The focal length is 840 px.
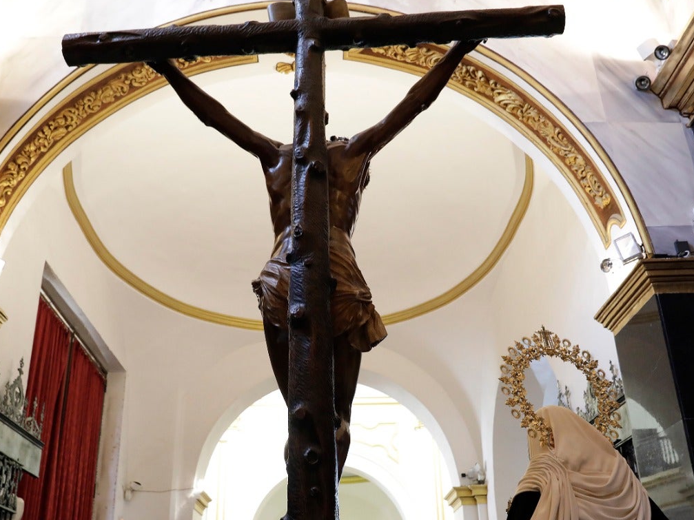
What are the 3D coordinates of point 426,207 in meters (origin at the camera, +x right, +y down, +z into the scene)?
(0.93, -0.61, 9.82)

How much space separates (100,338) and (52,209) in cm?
202

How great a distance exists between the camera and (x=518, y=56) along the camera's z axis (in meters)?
5.92

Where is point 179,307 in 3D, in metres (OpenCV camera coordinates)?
(-2.16, 0.61, 10.78)

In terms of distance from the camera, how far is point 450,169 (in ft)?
29.9

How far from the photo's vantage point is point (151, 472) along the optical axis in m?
10.3

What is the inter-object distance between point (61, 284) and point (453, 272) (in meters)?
4.84

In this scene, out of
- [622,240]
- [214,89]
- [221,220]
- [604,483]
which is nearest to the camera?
[604,483]

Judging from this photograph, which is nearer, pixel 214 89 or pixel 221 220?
pixel 214 89

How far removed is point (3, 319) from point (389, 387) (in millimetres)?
6671

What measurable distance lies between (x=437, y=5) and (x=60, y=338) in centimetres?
523

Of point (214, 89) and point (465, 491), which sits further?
point (465, 491)

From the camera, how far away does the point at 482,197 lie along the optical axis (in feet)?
31.1

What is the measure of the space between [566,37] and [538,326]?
3351 millimetres

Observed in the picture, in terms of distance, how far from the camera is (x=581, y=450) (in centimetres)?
267

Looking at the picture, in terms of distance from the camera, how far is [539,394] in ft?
33.9

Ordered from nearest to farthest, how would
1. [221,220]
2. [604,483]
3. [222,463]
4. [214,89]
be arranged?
1. [604,483]
2. [214,89]
3. [221,220]
4. [222,463]

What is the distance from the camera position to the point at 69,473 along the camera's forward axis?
346 inches

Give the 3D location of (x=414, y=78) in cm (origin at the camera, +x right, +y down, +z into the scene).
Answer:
(49, -131, 610)

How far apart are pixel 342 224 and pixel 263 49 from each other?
0.54 meters

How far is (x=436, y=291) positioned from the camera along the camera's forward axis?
1098cm

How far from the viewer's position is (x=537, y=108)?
5.87m

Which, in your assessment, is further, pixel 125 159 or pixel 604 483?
pixel 125 159
